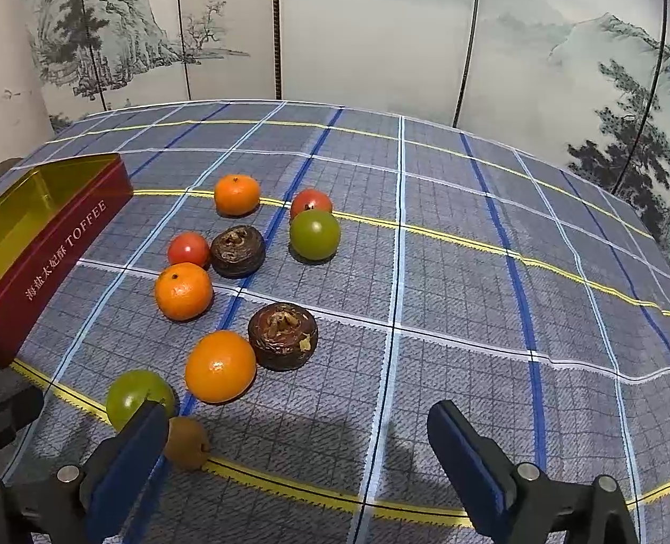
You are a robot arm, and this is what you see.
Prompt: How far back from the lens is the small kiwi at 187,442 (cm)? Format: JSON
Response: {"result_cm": 12.1}

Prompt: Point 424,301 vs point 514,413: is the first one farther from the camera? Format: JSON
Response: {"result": true}

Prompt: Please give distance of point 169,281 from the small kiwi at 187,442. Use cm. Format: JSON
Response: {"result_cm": 9.7}

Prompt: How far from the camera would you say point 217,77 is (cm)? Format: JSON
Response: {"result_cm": 91.1}

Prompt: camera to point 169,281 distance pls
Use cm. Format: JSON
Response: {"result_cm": 17.7}

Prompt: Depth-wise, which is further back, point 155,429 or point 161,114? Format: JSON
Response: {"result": "point 161,114"}

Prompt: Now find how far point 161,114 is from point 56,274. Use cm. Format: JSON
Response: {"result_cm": 43.8}

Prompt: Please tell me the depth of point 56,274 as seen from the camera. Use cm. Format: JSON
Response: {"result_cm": 19.5}

